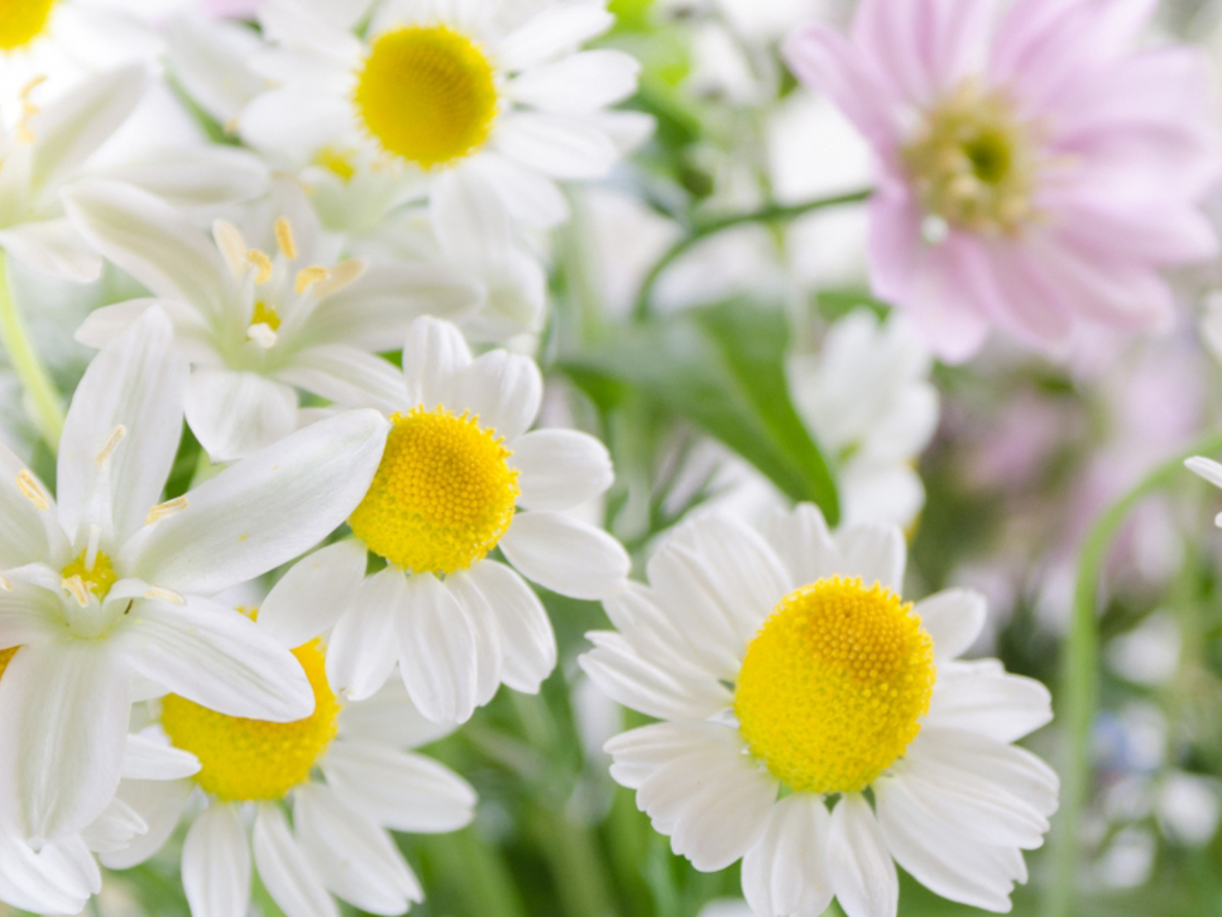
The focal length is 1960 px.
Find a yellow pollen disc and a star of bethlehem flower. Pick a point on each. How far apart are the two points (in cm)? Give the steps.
Yellow pollen disc: at (834, 686), depth ≈ 13.4 cm
Star of bethlehem flower: at (83, 562), depth ≈ 12.8 cm
Gap in the image plane ≈ 5.0 cm
Depth gap = 13.4 − 12.8 = 0.6 cm
Distance = √(gap in the image plane² + depth gap²) = √(5.0² + 0.6²) = 5.0 cm
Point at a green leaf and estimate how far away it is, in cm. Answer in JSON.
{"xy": [721, 387], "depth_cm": 17.2}
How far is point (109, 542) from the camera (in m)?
0.128
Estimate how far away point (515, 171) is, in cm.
15.1
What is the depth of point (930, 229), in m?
0.191
